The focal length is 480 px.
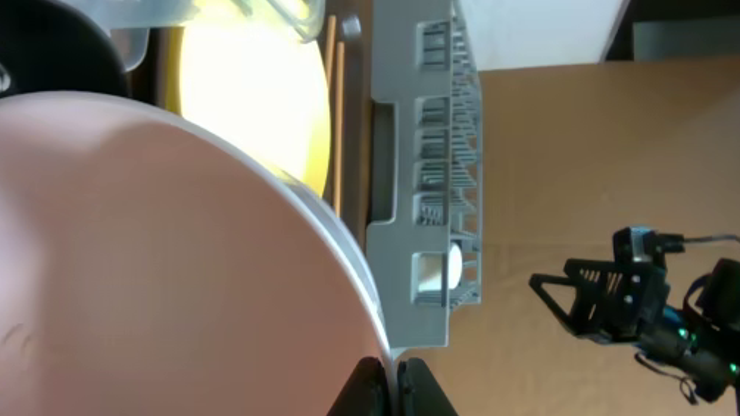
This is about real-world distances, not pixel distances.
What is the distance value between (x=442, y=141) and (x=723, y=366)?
1.217 feet

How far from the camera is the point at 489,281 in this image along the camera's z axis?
107.0cm

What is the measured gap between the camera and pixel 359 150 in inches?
20.55

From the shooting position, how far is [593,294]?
1.563ft

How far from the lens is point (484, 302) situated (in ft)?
3.510

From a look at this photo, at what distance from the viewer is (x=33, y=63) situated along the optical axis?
0.166 meters

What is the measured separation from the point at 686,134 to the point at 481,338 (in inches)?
24.33

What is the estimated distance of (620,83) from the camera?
40.17 inches

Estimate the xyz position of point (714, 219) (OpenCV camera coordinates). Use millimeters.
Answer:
(710, 24, 954)

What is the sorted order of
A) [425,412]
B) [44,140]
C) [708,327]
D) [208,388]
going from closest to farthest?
[425,412] → [44,140] → [208,388] → [708,327]

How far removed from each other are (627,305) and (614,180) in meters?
0.642

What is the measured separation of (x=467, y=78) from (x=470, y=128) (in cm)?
10.7

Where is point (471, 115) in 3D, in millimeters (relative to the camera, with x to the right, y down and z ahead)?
(194, -177, 910)

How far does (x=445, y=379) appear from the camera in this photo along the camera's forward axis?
42.66 inches

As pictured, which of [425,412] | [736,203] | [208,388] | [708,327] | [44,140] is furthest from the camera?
[736,203]

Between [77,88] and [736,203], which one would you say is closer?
[77,88]

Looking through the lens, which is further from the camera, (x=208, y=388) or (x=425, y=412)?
(x=208, y=388)

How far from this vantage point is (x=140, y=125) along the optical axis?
0.332ft

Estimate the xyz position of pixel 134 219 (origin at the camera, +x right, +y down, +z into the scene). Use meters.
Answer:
(-0.058, 0.003, 0.119)

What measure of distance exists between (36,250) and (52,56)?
81 millimetres

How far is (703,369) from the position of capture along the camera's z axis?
462 mm

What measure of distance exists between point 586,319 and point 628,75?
0.740 meters

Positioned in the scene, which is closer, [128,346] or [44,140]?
[44,140]
